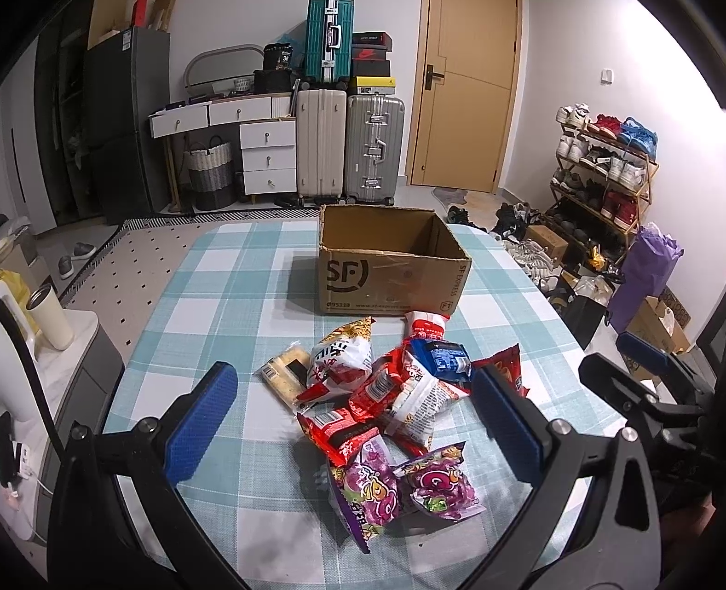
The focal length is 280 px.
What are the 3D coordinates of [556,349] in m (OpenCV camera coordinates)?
(0.315, 0.091, 0.375)

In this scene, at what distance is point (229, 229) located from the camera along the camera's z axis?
58.3 cm

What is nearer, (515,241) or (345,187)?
(515,241)

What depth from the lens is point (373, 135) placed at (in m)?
1.531

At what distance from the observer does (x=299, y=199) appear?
176.0 centimetres

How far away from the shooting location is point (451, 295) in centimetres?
38.9

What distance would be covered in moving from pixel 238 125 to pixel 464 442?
2153 mm

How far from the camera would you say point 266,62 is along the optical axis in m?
1.186

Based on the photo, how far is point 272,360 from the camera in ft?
1.036

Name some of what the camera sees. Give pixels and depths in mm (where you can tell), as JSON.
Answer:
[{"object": "counter", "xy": [224, 290], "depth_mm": 425}, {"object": "box", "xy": [390, 267], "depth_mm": 352}, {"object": "shoe rack", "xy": [602, 170]}]

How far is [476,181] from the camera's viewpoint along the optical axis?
2351mm

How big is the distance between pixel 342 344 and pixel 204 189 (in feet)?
5.999

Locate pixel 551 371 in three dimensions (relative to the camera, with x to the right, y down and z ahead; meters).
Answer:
(0.281, 0.116, 0.342)

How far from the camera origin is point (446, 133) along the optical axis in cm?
202.8

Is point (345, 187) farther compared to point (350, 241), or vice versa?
point (345, 187)

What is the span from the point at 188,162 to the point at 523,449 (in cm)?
207.4

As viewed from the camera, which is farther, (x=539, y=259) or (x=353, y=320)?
(x=539, y=259)

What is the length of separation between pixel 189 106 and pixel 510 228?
2.130m
